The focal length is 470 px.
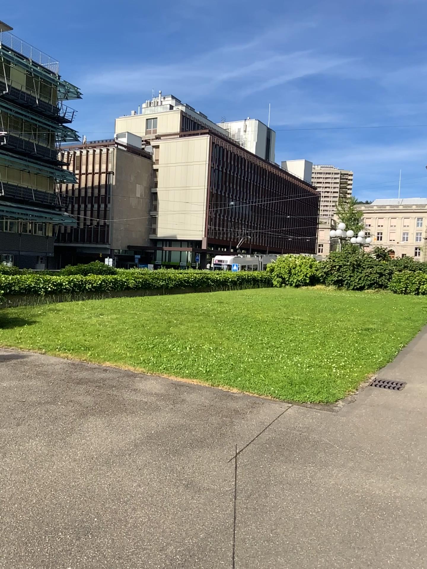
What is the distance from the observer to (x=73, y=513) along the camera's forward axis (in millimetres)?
2707

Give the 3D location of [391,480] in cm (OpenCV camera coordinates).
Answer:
(124, 140, 328)

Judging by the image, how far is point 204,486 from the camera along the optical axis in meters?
3.08

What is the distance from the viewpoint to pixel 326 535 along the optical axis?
2609 mm

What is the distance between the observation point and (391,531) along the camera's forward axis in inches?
105

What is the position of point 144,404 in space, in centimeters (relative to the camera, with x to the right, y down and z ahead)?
(-69, 127, 477)

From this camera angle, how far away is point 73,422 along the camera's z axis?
413 centimetres

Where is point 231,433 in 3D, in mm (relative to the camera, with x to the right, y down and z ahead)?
(159, 1319, 4023)

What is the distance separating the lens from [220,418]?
4.42 metres

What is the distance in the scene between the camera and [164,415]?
4461 mm

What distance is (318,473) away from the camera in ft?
11.0

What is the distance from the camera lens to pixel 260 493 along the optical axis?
305 cm

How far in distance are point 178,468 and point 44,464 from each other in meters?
0.92

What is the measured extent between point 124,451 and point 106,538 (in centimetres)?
109
